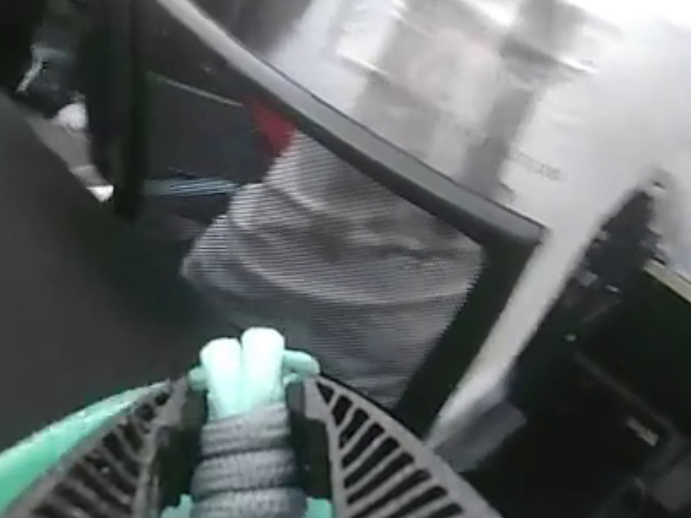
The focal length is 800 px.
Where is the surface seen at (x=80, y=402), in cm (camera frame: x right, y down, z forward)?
(-15.7, 8.5, 46.8)

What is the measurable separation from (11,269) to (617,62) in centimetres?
51.0

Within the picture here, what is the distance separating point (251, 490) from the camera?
0.112 m

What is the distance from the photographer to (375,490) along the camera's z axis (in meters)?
0.097

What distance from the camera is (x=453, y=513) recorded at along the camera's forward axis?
94mm

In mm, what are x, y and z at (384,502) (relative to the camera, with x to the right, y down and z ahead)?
(5, 29, 96)

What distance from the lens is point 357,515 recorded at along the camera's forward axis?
9.4cm

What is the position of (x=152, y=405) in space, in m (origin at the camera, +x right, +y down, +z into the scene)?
(-0.027, 0.020, 0.110)

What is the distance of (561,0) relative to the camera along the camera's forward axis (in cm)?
69.1

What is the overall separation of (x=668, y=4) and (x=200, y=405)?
0.681m

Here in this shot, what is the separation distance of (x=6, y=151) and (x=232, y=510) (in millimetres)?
625

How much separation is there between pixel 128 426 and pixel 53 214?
1.806 ft

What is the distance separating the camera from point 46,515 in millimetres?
90

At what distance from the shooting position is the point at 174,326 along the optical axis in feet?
1.877

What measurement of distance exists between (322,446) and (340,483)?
0.012 metres

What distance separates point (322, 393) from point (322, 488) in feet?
0.045

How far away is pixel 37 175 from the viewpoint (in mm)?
653

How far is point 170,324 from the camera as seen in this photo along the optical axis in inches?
22.52
